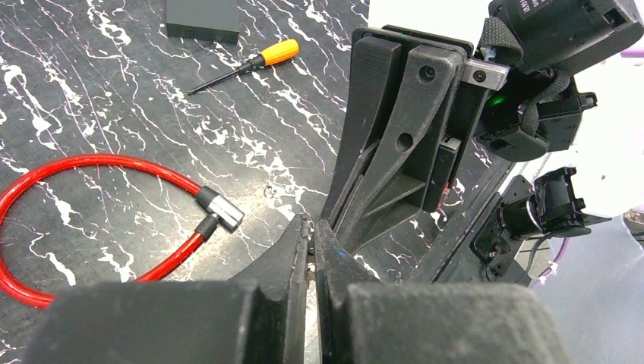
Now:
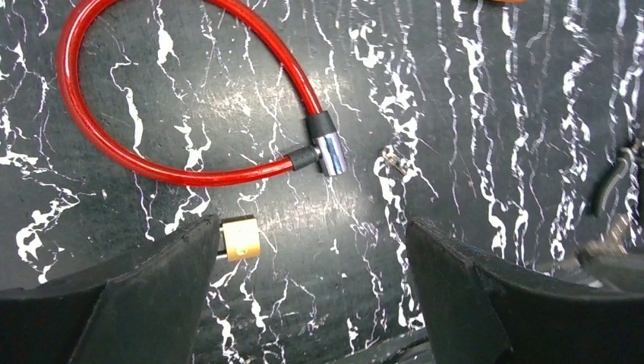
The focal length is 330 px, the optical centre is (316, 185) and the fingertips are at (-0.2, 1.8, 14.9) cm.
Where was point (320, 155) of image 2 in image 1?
[218, 216]
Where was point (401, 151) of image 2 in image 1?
[281, 182]
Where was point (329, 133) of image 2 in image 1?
[214, 198]
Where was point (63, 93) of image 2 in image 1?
out of view
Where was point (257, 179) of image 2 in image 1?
[182, 260]
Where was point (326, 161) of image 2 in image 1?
[224, 217]
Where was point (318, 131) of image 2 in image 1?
[207, 201]
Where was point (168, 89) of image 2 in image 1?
[81, 237]
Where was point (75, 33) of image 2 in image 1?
out of view
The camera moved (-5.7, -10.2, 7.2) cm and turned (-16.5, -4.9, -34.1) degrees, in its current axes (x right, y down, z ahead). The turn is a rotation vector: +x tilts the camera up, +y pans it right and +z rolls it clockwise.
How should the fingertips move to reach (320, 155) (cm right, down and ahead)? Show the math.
Same point in image 1: (218, 216)
Lens distortion: small
Corrected for the turn = (218, 216) rotated by (16.5, 4.9, 34.1) degrees = (271, 72)
Shift in y = 72 - 155 = -83 px
Pixels from centre = 72 - 185 = -113 px
Depth = (focal length × move down - pixels from centre × move ahead) / shift = (330 × (-10.2) - (-113) × 7.2) / (-83) = (-3366 - (-813.6)) / (-83) = -2552.4 / (-83) = 30.8 cm
Right of the camera = (x - centre x) × depth / focal length = (320 - 316) × 30.8 / 330 = 0.4 cm
Down from the camera = (y - centre y) × depth / focal length = (155 - 185) × 30.8 / 330 = -2.8 cm
From the fingertips = (right, down, depth) - fingertips = (0.4, -2.8, 30.8) - (-0.2, 1.8, 14.9) = (0.6, -4.6, 15.9) cm
Would the fingertips close on that exact spot? no
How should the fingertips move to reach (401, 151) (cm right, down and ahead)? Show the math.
Same point in image 1: (281, 182)
Lens distortion: small
Corrected for the turn = (281, 182) rotated by (16.5, 4.9, 34.1) degrees = (343, 78)
Shift in y = 78 - 151 = -73 px
Pixels from centre = 78 - 185 = -107 px
Depth = (focal length × move down - pixels from centre × move ahead) / shift = (330 × (-10.2) - (-107) × 7.2) / (-73) = (-3366 - (-770.4)) / (-73) = -2595.6 / (-73) = 35.6 cm
Right of the camera = (x - centre x) × depth / focal length = (401 - 316) × 35.6 / 330 = 9.2 cm
Down from the camera = (y - centre y) × depth / focal length = (151 - 185) × 35.6 / 330 = -3.7 cm
From the fingertips = (right, down, depth) - fingertips = (9.2, -3.7, 35.6) - (-0.2, 1.8, 14.9) = (9.4, -5.5, 20.7) cm
Would the fingertips close on that exact spot? no
